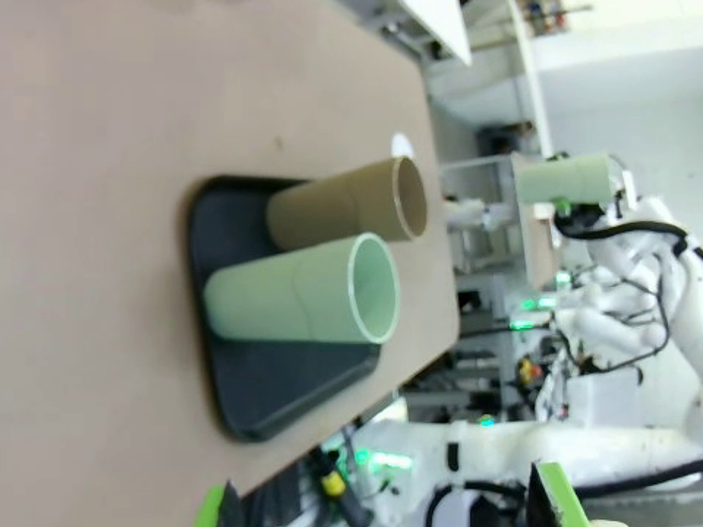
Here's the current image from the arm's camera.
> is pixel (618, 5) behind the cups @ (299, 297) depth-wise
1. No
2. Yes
2. Yes
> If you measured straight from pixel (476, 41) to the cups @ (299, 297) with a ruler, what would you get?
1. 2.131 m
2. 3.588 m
2. 3.588 m
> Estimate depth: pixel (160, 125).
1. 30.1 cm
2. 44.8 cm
2. 44.8 cm
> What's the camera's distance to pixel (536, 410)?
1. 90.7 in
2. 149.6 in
1. 90.7 in
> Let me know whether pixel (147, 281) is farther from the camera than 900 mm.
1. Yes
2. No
2. No
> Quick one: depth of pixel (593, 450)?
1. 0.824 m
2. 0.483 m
1. 0.824 m
